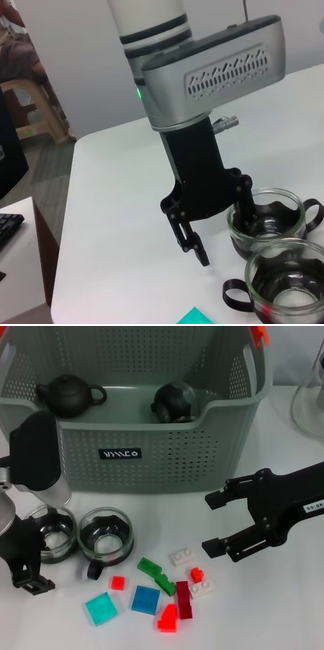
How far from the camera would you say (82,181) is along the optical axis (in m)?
0.624

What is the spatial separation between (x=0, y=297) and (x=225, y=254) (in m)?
0.509

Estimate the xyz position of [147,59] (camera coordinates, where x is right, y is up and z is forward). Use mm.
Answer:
(-11, 77, 307)

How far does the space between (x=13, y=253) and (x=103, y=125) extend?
319 mm

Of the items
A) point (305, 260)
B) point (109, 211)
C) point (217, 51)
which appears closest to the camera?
point (217, 51)

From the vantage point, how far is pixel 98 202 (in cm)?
56.8

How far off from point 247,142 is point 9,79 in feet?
5.933

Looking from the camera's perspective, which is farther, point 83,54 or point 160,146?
point 83,54

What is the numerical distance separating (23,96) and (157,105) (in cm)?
234.7

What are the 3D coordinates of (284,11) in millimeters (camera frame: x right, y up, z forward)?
(212, 259, 708)

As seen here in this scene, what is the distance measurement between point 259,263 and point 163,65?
197mm

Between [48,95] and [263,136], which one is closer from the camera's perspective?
[263,136]

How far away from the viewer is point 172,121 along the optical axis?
1.018 feet

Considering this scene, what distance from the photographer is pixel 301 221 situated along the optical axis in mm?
380

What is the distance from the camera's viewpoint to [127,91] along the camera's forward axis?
801 millimetres

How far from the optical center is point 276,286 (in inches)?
14.63

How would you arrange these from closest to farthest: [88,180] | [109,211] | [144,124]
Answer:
1. [109,211]
2. [88,180]
3. [144,124]

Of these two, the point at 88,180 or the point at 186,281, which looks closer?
the point at 186,281

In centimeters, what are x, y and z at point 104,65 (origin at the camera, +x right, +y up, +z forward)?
(-10.8, 18.2, 77.4)

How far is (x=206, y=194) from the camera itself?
362 mm

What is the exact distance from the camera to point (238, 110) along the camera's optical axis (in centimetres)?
66.6

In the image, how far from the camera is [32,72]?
2089 mm

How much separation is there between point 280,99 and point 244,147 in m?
0.134
